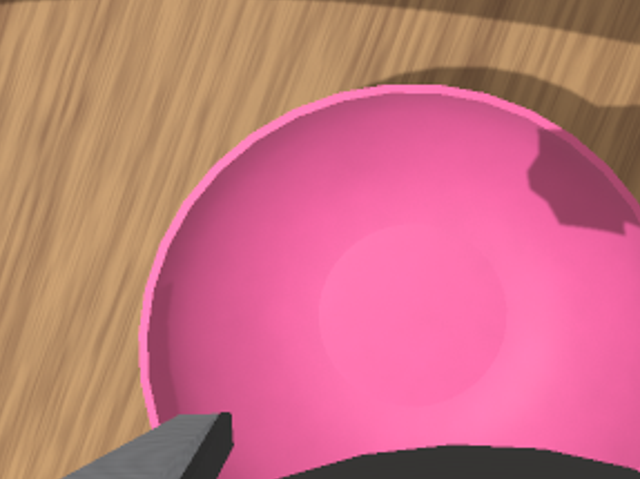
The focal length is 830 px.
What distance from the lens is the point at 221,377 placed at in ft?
1.130

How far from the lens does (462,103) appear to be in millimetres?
290

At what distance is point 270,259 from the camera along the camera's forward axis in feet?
1.133

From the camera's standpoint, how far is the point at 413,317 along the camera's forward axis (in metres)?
0.351

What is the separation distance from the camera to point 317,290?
1.158 feet

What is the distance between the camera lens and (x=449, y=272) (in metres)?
0.345

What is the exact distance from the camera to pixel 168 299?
31.9 centimetres

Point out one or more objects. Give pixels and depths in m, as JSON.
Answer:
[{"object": "bowl", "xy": [411, 290], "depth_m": 0.349}]
